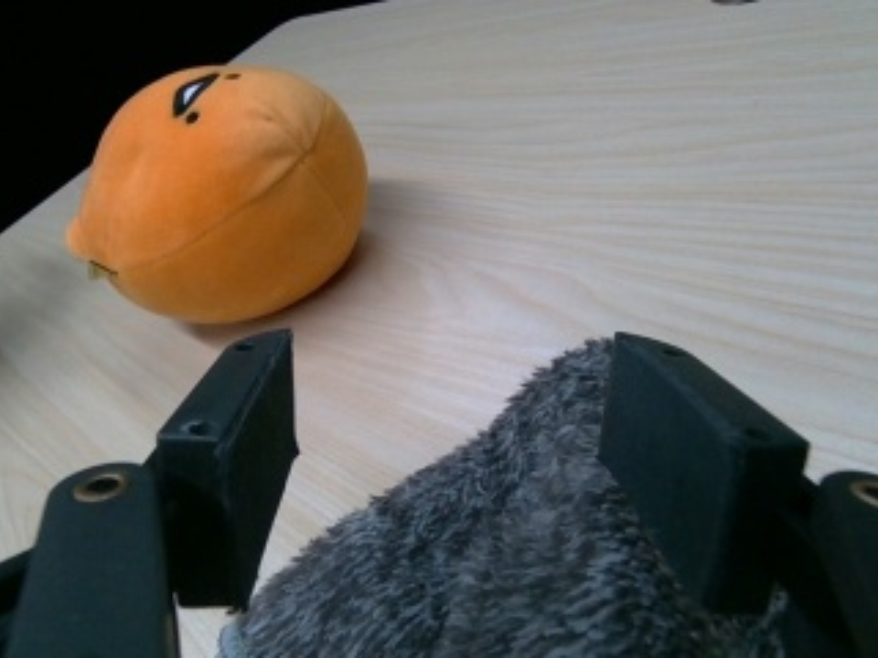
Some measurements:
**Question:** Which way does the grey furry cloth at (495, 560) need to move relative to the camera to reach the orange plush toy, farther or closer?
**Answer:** Farther

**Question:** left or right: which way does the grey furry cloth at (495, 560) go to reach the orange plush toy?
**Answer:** Left

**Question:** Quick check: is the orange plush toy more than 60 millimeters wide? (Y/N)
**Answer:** Y

